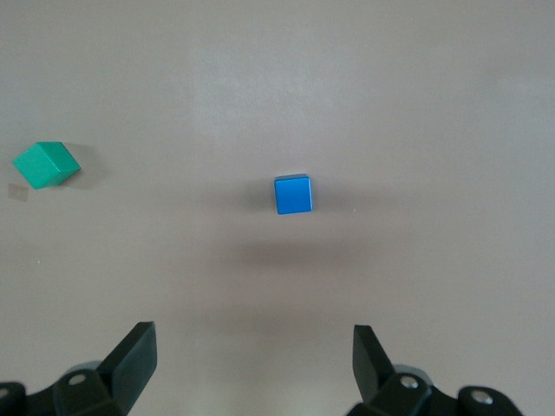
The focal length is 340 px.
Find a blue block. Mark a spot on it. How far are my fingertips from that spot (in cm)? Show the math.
Where the fingertips would meet: at (257, 331), depth ≈ 16.4 cm
Blue block: at (293, 194), depth ≈ 47.5 cm
Ahead = object depth - fingertip depth = 47.5 - 16.4 = 31.1 cm
Right of the fingertips ≈ 3.0 cm
Down from the fingertips ≈ -8.1 cm
Total distance = √(ahead² + right² + down²) = √(31.1² + 3.0² + (-8.1)²) = 32.3 cm
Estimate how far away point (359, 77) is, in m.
0.485
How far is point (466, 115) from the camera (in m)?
0.497
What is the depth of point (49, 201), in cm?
52.5
